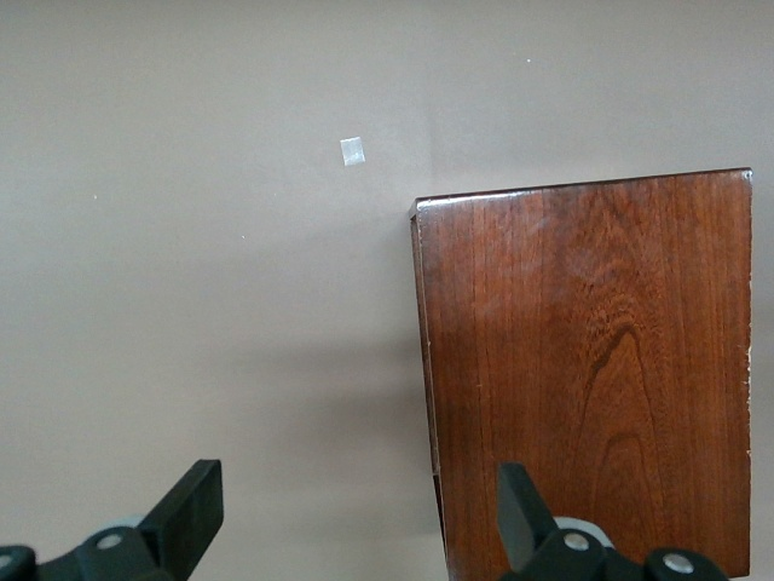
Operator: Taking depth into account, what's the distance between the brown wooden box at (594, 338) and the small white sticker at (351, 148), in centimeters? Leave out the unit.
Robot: 34.3
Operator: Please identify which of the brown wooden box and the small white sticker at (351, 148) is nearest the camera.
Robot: brown wooden box
